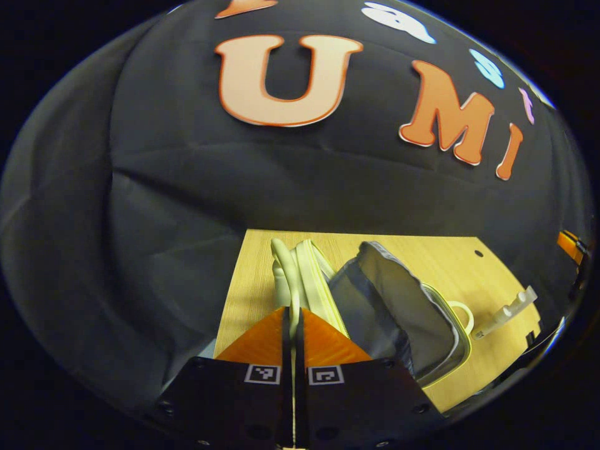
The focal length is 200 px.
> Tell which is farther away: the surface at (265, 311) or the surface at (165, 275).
the surface at (165, 275)
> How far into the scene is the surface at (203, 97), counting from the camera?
33.6 centimetres
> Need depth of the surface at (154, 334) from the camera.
57.2 centimetres
